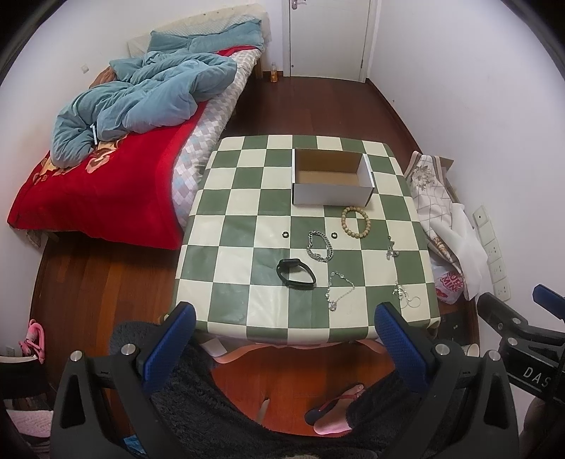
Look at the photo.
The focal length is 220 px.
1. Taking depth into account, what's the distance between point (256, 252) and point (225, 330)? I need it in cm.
17.0
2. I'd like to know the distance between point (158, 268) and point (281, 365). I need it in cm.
69.4
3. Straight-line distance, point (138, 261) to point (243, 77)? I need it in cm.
119.9
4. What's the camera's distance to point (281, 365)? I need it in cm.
71.0
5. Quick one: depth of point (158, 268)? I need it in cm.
88.8
